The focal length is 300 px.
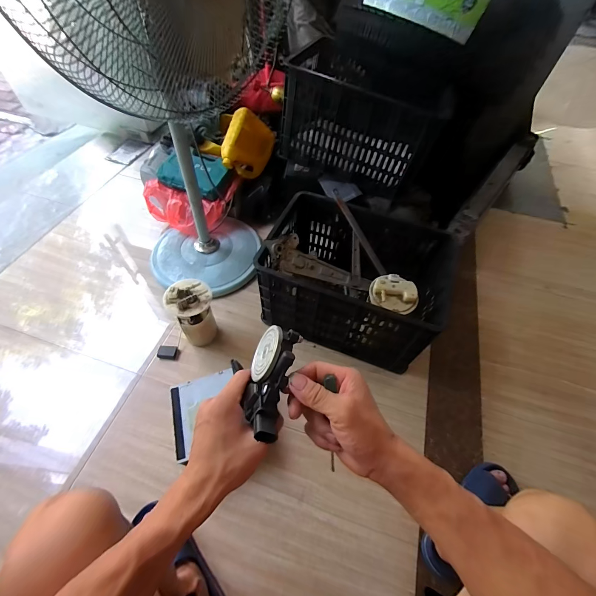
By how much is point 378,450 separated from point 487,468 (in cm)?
66.4

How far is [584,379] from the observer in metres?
0.896

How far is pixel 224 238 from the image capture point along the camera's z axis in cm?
110.6

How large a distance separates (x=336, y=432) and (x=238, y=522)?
559mm

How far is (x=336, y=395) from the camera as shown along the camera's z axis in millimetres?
291

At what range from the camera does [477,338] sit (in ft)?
3.194

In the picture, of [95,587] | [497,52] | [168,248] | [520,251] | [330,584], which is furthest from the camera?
[520,251]

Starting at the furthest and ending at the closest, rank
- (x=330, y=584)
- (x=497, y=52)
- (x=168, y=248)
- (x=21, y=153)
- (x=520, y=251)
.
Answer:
1. (x=21, y=153)
2. (x=520, y=251)
3. (x=168, y=248)
4. (x=497, y=52)
5. (x=330, y=584)

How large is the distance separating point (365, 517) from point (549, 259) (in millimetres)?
1320

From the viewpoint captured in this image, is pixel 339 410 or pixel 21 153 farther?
pixel 21 153

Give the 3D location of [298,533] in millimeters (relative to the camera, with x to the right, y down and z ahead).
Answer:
(1, 526, 665)

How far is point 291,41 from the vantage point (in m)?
1.220

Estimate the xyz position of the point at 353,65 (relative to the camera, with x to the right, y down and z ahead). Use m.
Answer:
(0.184, -0.772, 0.990)

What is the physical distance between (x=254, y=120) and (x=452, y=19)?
2.131 ft

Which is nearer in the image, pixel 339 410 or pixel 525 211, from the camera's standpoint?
pixel 339 410

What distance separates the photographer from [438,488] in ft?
0.891

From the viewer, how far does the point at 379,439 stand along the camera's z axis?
0.283m

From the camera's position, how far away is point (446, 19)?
744 mm

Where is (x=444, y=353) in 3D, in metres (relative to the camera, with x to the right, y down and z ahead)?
(0.454, 0.173, 0.922)

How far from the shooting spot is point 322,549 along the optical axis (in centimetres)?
65.5

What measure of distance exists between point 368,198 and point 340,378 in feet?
2.750

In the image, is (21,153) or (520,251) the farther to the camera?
(21,153)

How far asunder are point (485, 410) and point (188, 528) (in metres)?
0.861
